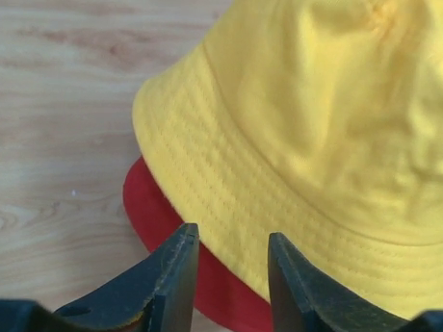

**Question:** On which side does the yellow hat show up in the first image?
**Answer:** right

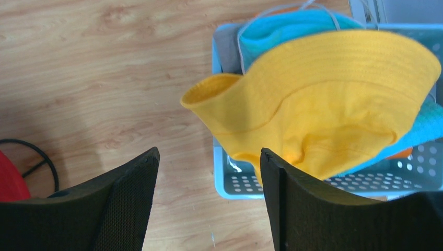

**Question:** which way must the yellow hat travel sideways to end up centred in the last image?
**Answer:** left

